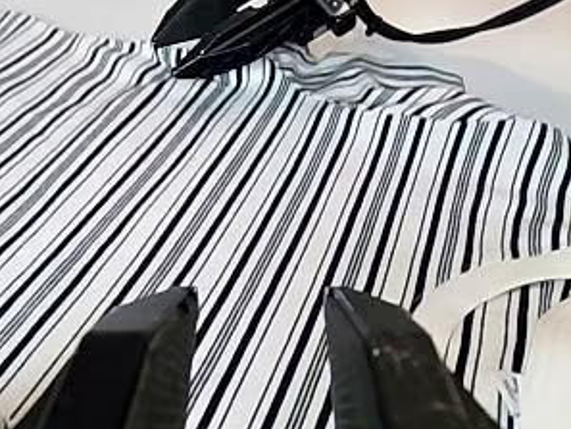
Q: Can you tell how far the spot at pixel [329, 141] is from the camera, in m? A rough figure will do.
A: 0.33m or so.
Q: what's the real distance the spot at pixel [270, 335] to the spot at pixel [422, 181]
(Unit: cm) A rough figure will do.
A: Around 13cm.
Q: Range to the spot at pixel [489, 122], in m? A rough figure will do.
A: The camera is 0.34m from the spot at pixel [489, 122].
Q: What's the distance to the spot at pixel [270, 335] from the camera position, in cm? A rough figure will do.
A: Looks like 23cm.
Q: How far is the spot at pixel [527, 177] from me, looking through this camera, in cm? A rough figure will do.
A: Around 31cm.
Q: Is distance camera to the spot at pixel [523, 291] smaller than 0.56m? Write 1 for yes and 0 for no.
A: 1
